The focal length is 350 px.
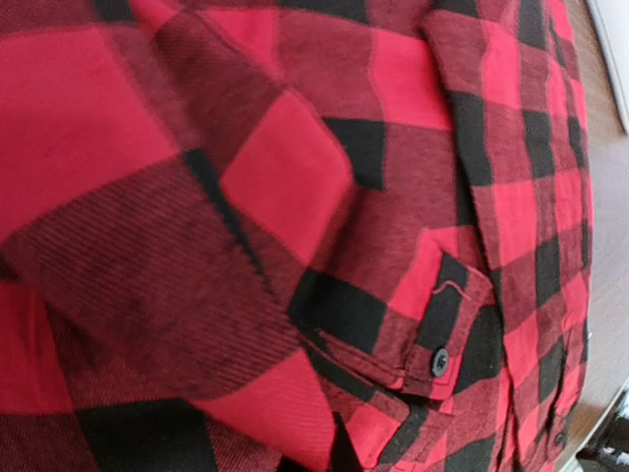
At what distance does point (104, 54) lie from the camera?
0.174 feet

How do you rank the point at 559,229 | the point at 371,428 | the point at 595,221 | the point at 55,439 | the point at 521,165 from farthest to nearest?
the point at 595,221 → the point at 559,229 → the point at 521,165 → the point at 371,428 → the point at 55,439

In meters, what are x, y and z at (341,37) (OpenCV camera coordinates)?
(0.009, -0.069, 0.110)

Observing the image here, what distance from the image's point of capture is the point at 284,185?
101 millimetres

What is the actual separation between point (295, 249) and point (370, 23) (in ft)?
0.290

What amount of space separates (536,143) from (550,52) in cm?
6.9

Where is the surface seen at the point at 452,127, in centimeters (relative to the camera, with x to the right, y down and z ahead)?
(5.8, -4.6, 13.6)

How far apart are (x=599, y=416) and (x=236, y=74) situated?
0.576 m

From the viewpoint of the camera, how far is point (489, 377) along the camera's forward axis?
16.1 cm

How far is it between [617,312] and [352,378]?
0.428 m

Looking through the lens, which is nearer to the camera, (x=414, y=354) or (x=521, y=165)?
(x=414, y=354)

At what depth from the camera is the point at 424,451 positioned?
0.428ft

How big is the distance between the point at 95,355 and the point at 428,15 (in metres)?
0.174

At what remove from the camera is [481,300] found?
5.95 inches

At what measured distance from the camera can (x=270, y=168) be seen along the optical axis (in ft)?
0.322

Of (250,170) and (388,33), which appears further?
(388,33)

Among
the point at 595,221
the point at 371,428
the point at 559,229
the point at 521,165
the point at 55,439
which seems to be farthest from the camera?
the point at 595,221

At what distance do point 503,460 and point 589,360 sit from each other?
0.184 metres

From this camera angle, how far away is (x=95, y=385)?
8.1 cm

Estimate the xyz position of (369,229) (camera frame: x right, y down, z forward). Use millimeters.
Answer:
(17, -2, 111)

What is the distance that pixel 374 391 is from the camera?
10.6cm

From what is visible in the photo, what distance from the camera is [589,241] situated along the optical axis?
0.704 ft

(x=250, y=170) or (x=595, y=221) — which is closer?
(x=250, y=170)
